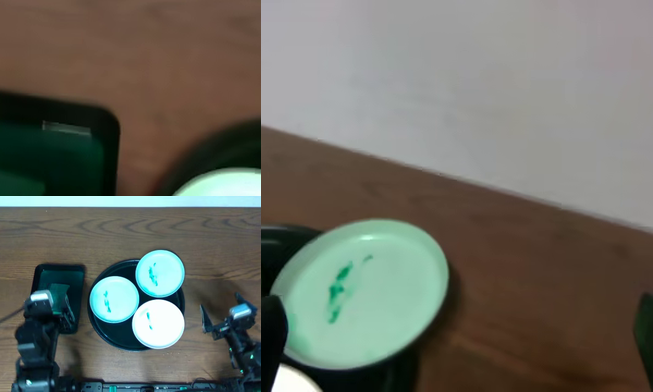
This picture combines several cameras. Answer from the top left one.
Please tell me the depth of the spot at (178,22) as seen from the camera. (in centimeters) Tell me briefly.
The z-distance from the camera to the spot at (178,22) is 52.4cm.
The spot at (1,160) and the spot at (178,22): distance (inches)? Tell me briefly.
The actual distance between the spot at (1,160) and the spot at (178,22) is close to 11.5in.
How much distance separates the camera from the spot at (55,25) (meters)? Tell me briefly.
From the lens, the spot at (55,25) is about 0.482m away.
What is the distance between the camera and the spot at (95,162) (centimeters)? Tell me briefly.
In this image, the depth of the spot at (95,162) is roughly 36.6cm.
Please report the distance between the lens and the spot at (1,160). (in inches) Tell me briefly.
The spot at (1,160) has a depth from the camera of 13.7in.
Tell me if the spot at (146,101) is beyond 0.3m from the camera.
Yep
